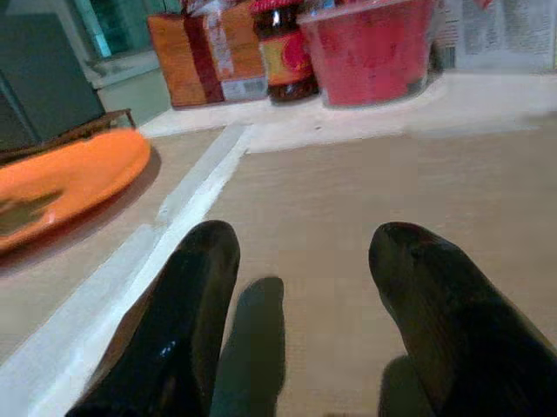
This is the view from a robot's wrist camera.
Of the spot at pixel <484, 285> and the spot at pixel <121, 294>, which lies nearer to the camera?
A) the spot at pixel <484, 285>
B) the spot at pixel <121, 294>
A
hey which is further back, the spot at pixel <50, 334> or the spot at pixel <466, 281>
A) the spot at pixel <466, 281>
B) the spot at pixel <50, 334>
B
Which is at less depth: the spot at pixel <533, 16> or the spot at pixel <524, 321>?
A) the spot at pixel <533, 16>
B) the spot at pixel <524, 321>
B
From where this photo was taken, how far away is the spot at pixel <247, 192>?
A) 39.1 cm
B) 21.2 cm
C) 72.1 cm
B
